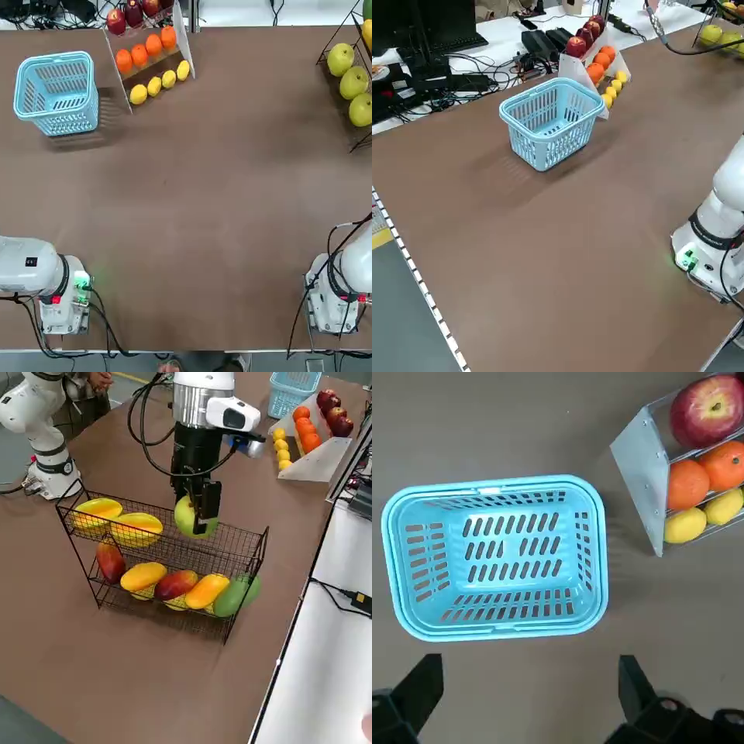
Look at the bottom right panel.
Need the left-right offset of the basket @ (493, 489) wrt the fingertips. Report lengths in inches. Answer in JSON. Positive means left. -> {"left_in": 3.0}
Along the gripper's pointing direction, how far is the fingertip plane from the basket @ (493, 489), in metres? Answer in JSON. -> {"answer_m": 0.288}
